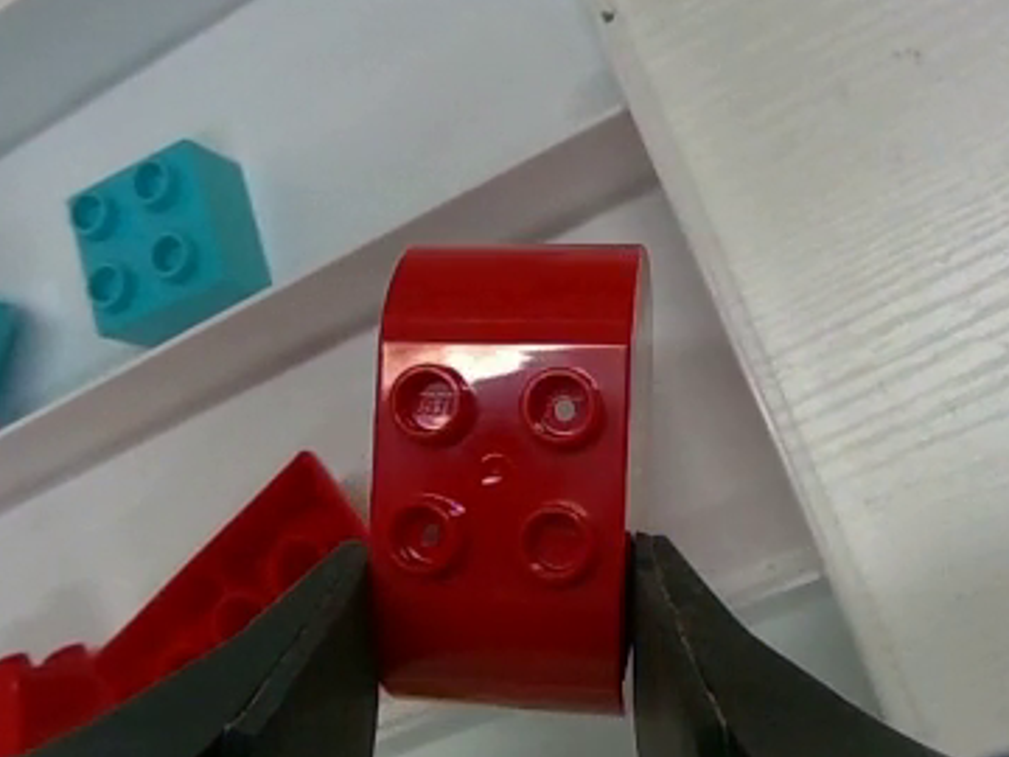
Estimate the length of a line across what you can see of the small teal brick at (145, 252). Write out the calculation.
Real size ≈ 3.6 cm
Opposite edges: (87, 282), (247, 202)
Apparent size = √((247 − 87)² + (282 − 202)²) = 179 px
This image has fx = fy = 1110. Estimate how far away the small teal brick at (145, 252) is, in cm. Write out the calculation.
Distance from the camera = focal length × real size / apparent size = 1110 × 3.6 / 179 = 22.3 cm
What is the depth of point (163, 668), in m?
0.211
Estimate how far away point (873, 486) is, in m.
0.193
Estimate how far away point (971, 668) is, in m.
0.185
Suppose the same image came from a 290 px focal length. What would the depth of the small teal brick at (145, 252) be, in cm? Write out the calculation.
Distance from the camera = focal length × real size / apparent size = 290 × 3.6 / 179 = 5.8 cm
